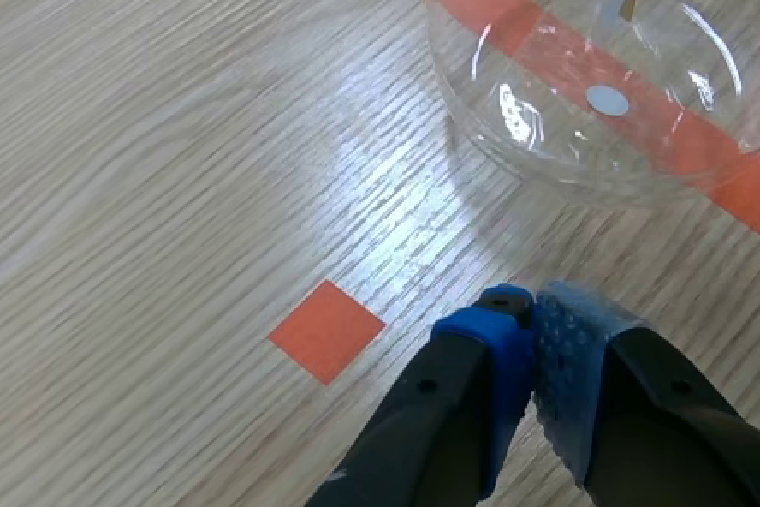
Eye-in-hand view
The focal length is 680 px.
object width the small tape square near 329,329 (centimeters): 1.9
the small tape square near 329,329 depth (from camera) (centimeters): 15.9
